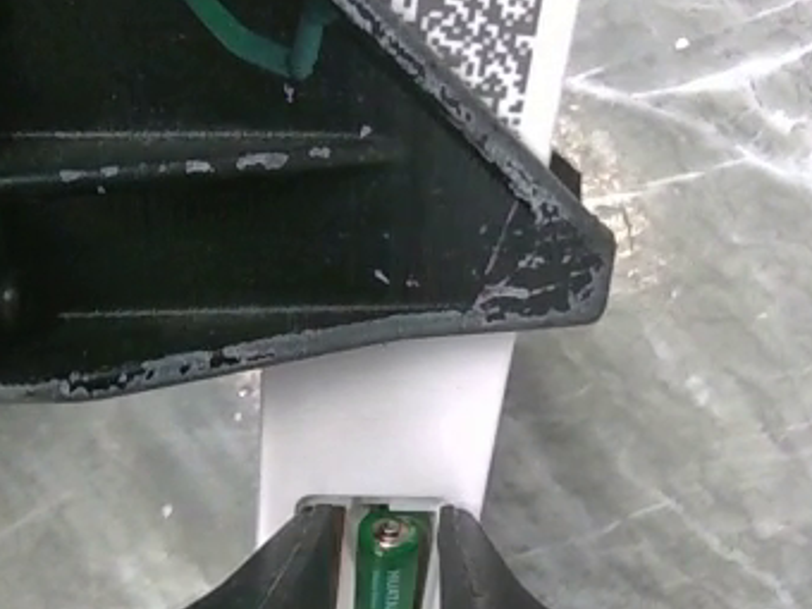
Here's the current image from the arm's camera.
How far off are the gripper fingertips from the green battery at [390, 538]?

About 0.3 centimetres.

